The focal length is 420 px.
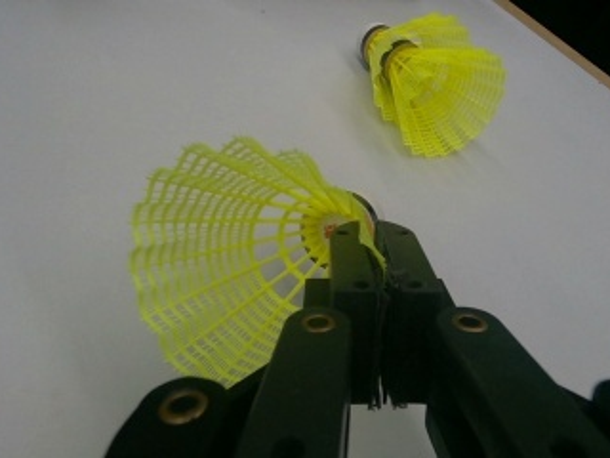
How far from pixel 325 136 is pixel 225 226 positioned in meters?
0.100

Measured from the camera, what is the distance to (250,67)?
9.87 inches

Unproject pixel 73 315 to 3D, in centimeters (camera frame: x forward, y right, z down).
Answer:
(13.9, -7.5, 2.8)

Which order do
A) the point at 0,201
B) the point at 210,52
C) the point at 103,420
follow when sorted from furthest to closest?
the point at 210,52 > the point at 0,201 > the point at 103,420

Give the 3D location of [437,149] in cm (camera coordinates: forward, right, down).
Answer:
(24.1, 7.9, -4.7)

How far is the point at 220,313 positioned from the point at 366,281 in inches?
2.56

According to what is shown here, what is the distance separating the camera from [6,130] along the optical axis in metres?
0.180

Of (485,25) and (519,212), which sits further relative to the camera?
(485,25)

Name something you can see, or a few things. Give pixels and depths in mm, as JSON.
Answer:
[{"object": "skirt", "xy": [225, 287], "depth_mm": 140}]

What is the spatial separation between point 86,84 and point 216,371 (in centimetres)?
16.6

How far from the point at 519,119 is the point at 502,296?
6.62 inches

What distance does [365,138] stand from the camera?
0.234m

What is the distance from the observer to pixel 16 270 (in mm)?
144

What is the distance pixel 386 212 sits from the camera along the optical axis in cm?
20.1

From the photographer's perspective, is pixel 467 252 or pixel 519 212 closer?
pixel 467 252

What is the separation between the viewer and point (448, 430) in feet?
0.216

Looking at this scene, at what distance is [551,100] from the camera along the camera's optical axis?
0.326 m

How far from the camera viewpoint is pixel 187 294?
129 mm
